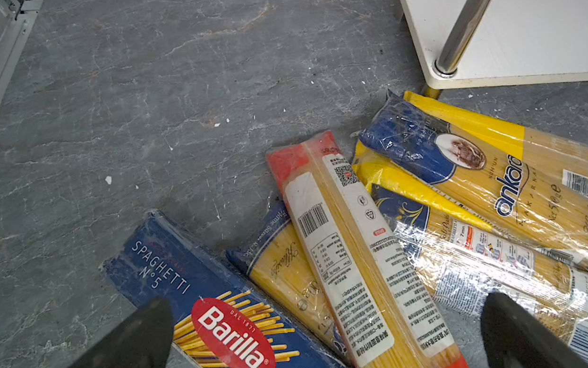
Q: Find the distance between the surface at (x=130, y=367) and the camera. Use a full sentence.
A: Measured from the camera, the surface at (x=130, y=367) is 9.0cm away.
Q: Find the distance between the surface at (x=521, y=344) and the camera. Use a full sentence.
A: Measured from the camera, the surface at (x=521, y=344) is 7.7cm away.
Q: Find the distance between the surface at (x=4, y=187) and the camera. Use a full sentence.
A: Measured from the camera, the surface at (x=4, y=187) is 39.0cm away.
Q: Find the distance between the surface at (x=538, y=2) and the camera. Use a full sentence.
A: Measured from the camera, the surface at (x=538, y=2) is 38.8cm away.
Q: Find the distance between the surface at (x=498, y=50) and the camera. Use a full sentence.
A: Measured from the camera, the surface at (x=498, y=50) is 35.8cm away.
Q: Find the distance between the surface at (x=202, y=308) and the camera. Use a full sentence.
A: Measured from the camera, the surface at (x=202, y=308) is 29.4cm away.
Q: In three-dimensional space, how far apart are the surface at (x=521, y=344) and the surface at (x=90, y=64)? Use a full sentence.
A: The surface at (x=90, y=64) lies at a distance from the surface at (x=521, y=344) of about 53.5cm.
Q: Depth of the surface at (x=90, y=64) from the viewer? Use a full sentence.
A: Relative to the camera, the surface at (x=90, y=64) sits at a depth of 45.1cm.
